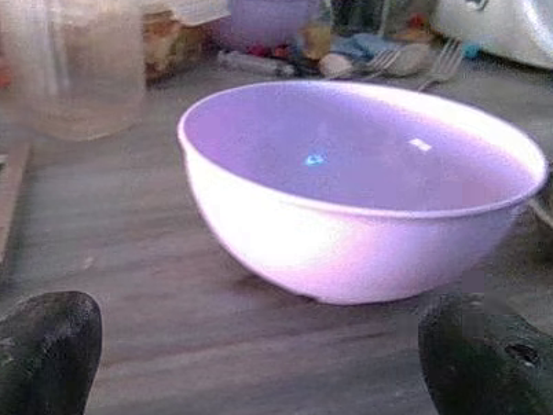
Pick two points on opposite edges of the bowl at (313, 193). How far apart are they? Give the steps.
Physical span ≈ 11.5 cm
Edges: (191, 193), (535, 193)
Span in the image = 535 − 191 = 344 px
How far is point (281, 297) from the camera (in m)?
0.230
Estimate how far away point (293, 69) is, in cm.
51.4
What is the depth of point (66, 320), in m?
0.087
